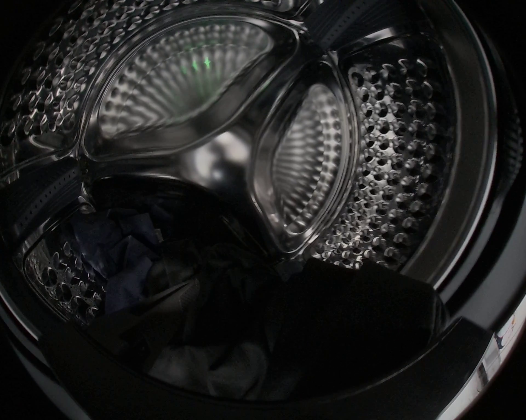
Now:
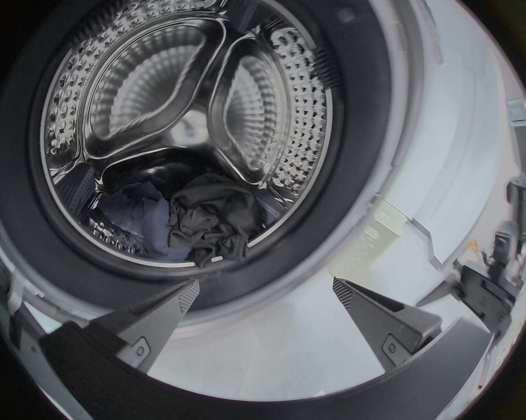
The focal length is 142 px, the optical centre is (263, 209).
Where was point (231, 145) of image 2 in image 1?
[272, 193]
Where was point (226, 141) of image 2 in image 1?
[267, 186]
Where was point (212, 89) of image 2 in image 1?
[267, 112]
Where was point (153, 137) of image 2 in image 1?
[168, 156]
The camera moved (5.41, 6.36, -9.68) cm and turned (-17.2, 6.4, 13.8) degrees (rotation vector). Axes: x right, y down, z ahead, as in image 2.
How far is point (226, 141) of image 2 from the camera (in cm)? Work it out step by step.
In image 1: (267, 186)
Lens distortion: too large to triangulate
Depth by eye ≈ 30.3 cm
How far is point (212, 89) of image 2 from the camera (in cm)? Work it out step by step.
In image 1: (267, 112)
Lens distortion: too large to triangulate
Depth by eye ≈ 21.6 cm
